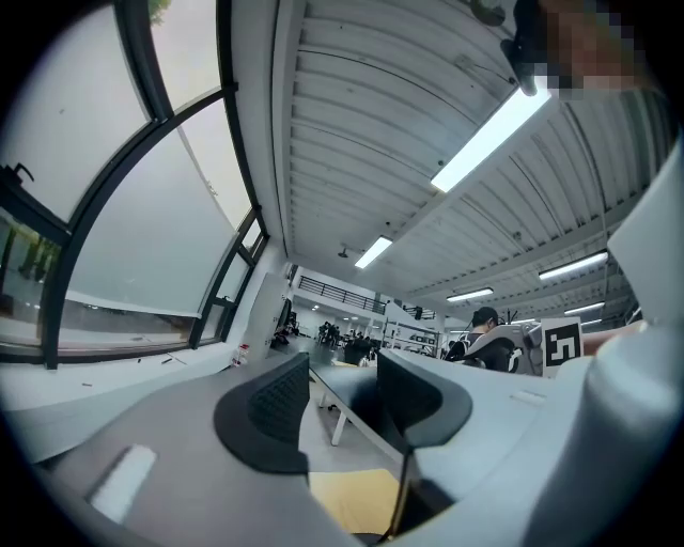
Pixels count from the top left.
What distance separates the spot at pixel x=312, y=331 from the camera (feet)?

15.9 feet

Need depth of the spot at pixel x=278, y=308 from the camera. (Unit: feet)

9.3 feet

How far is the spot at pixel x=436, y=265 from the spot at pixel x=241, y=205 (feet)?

11.3 feet

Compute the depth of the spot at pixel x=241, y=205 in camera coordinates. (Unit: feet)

6.0 feet

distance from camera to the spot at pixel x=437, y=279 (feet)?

11.1 feet

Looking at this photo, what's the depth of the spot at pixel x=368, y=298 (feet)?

16.2 feet

